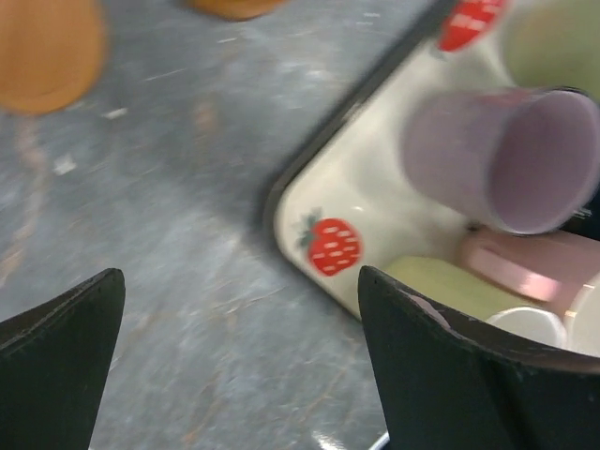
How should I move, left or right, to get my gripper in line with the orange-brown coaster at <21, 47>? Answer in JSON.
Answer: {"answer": "left"}
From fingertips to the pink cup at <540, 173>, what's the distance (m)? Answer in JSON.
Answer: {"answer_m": 0.250}
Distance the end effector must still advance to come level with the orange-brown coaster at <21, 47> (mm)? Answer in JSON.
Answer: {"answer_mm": 147}
